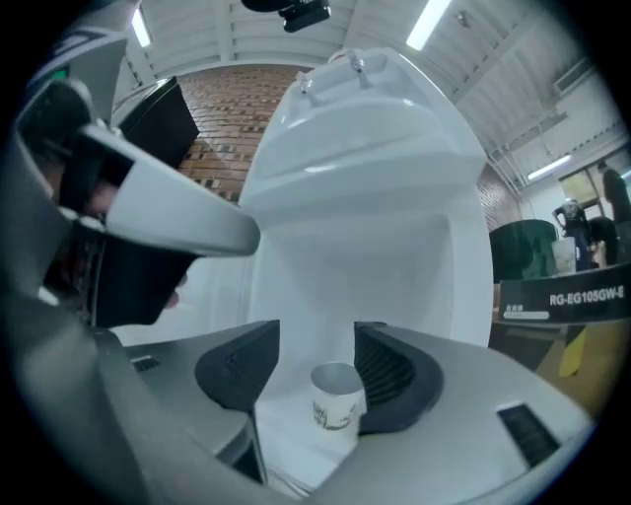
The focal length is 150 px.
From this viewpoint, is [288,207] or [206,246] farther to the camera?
[288,207]

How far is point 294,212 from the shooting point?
19.7 cm

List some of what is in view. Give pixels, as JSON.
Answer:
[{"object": "white paper cup", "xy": [335, 397]}, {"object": "water dispenser", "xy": [355, 198]}]

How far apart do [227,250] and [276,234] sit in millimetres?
141

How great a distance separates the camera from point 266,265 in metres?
0.201

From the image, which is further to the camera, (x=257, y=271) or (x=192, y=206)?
(x=257, y=271)

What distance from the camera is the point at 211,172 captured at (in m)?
0.618

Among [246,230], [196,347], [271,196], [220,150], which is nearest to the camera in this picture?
[196,347]

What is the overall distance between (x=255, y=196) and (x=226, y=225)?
0.463 ft

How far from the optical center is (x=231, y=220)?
69 mm

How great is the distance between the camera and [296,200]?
7.26 inches

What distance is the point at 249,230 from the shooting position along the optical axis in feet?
0.268

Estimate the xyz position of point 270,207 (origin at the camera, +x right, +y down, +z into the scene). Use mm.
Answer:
(-65, -60, 207)

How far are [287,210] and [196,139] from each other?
1012 millimetres

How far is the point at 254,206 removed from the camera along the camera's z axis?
21.2 centimetres

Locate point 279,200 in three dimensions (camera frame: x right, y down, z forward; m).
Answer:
(-0.048, -0.065, 0.191)

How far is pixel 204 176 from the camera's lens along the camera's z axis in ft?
1.997
